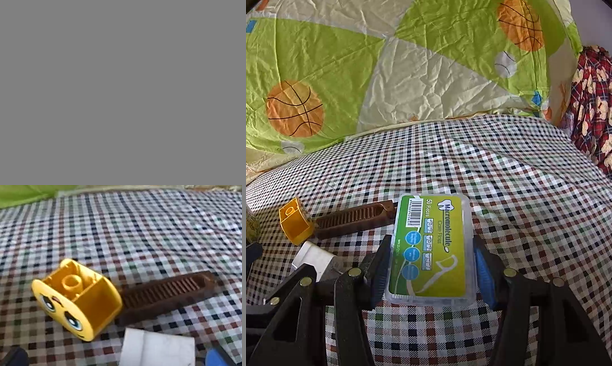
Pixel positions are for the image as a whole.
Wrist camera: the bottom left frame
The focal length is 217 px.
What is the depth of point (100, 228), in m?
0.273
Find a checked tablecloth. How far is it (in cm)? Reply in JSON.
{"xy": [159, 229], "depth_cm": 27.6}
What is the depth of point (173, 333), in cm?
16.3
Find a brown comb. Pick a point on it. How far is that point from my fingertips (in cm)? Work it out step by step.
Where the fingertips would meet: pixel (116, 343), depth ≈ 13.1 cm
Brown comb: pixel (168, 296), depth ≈ 17.6 cm
Forward = object depth - fingertip depth = 17.6 - 13.1 = 4.5 cm
Right of the fingertips ≈ 4.3 cm
Down from the fingertips ≈ -2.8 cm
Distance = sqrt(forward^2 + right^2 + down^2) = sqrt(4.5^2 + 4.3^2 + (-2.8)^2) = 6.8 cm
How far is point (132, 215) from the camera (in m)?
0.297
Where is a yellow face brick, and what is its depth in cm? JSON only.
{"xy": [76, 304], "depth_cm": 12.9}
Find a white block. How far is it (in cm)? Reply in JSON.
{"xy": [156, 365], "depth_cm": 12.2}
